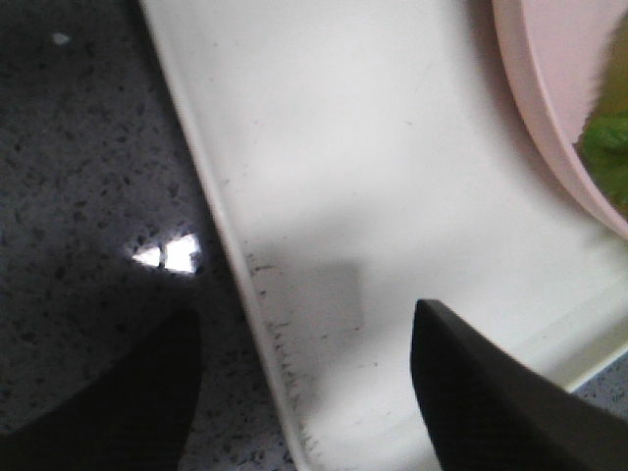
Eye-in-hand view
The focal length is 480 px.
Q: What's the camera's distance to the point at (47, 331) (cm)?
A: About 11.6 centimetres
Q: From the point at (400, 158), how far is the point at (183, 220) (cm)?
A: About 7.4 centimetres
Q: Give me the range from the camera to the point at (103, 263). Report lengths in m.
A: About 0.119 metres
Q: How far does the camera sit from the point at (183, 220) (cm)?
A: About 10.9 centimetres
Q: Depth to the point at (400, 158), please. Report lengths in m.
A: About 0.152 metres
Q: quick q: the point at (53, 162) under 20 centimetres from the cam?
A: Yes
